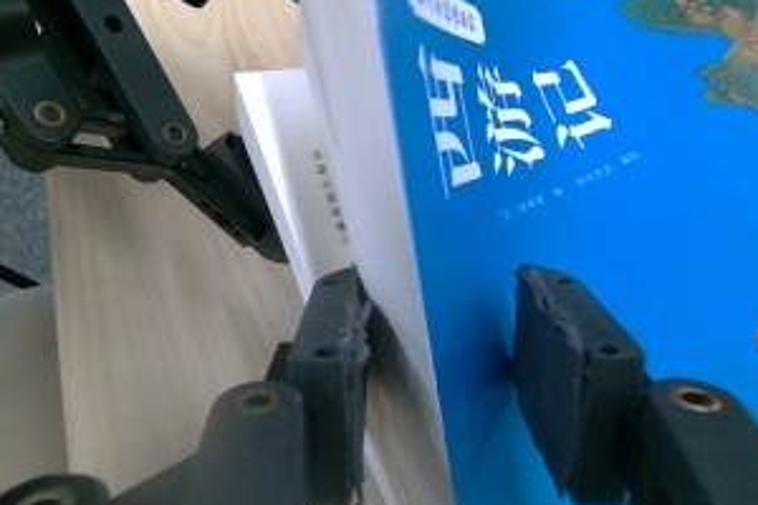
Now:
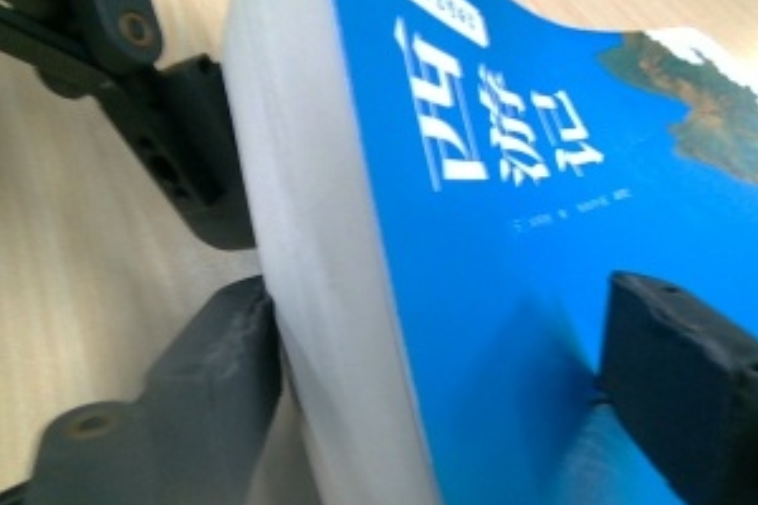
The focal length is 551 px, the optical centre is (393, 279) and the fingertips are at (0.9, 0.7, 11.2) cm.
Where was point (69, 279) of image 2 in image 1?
[184, 309]
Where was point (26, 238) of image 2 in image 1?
[153, 281]
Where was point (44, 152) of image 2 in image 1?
[157, 212]
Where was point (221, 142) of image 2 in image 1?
[252, 193]
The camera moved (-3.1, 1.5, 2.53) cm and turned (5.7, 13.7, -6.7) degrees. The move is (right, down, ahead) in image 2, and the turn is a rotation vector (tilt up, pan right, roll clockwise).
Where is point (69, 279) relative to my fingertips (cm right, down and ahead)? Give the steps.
Same point in image 1: (184, 309)
Lens distortion: small
With the camera's turn undone = (184, 309) rotated by (-5.7, -13.7, 6.7) degrees = (6, 336)
Parallax in x = 6 - 69 = -63 px
Pixels from centre = 6 - 393 = -387 px
Depth = (focal length * move right - pixels from centre * move ahead) / parallax = (551 * (-3.1) - (-387) * 2.53) / (-63) = (-1708.1 - (-979.11)) / (-63) = -728.99 / (-63) = 11.6 cm
Right of the camera = (x - centre x) * depth / focal length = (69 - 393) * 11.6 / 551 = -6.8 cm
Down from the camera = (y - centre y) * depth / focal length = (279 - 279) * 11.6 / 551 = 0.0 cm
From the fingertips = (right, down, depth) - fingertips = (-6.8, 0.0, 11.6) - (0.9, 0.7, 11.2) = (-7.7, -0.7, 0.4) cm
Would the fingertips close on that exact spot? no
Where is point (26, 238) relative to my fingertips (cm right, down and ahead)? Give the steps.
Same point in image 1: (153, 281)
Lens distortion: small
With the camera's turn undone = (153, 281) rotated by (-5.7, -13.7, 6.7) degrees = (-28, 300)
Parallax in y = 300 - 238 = 62 px
Pixels from centre = 300 - 279 = 21 px
Depth = (focal length * move down - pixels from centre * move ahead) / parallax = (551 * 1.5 - 21 * 2.53) / 62 = (826.5 - 53.13) / 62 = 773.37 / 62 = 12.5 cm
Right of the camera = (x - centre x) * depth / focal length = (26 - 393) * 12.5 / 551 = -8.3 cm
Down from the camera = (y - centre y) * depth / focal length = (238 - 279) * 12.5 / 551 = -0.9 cm
From the fingertips = (right, down, depth) - fingertips = (-8.3, -0.9, 12.5) - (0.9, 0.7, 11.2) = (-9.2, -1.6, 1.3) cm
Would the fingertips close on that exact spot? no
